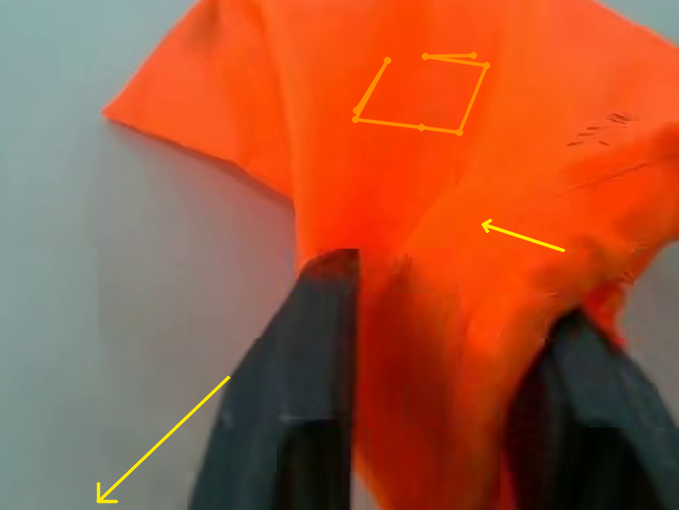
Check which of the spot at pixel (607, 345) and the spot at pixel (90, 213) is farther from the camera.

The spot at pixel (90, 213).

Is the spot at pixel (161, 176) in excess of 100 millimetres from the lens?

Yes.

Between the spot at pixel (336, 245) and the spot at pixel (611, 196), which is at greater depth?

The spot at pixel (336, 245).

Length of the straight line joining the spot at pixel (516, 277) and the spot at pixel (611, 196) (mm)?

Approximately 20 millimetres.

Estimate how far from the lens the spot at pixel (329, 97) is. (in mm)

Approximately 126 millimetres.

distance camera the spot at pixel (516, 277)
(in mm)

Approximately 70 millimetres.

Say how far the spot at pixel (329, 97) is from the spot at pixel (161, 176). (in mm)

Approximately 61 millimetres.

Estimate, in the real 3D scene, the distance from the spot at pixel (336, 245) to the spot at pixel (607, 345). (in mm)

Approximately 55 millimetres.

